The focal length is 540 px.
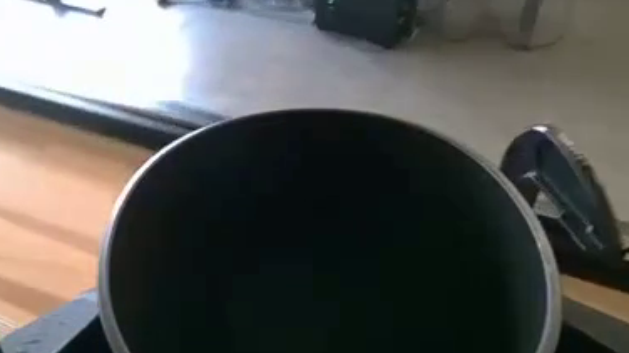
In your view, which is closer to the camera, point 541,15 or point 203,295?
point 203,295

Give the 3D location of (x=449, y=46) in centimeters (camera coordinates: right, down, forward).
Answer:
(64.5, -63.1, 273.7)

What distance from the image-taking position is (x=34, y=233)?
29.0 cm

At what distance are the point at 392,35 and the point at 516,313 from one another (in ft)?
8.69

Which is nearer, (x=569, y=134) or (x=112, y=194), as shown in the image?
(x=112, y=194)

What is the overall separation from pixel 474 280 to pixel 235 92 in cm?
212.8

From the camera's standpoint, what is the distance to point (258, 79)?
228.6cm

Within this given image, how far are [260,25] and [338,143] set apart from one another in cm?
279.3

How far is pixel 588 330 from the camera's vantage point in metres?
0.08

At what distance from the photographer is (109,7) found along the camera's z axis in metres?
2.90

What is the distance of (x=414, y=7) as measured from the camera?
268.3cm

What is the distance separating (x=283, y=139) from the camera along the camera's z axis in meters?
0.11

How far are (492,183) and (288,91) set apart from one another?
2151 millimetres

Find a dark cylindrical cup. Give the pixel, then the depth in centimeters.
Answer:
[327,291], 13.1 centimeters

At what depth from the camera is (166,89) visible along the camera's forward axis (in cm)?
216.7

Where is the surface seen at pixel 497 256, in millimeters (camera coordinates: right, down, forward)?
(33, 15, 101)

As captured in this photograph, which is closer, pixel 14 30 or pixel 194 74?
pixel 194 74

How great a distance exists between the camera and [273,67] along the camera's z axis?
7.838 ft
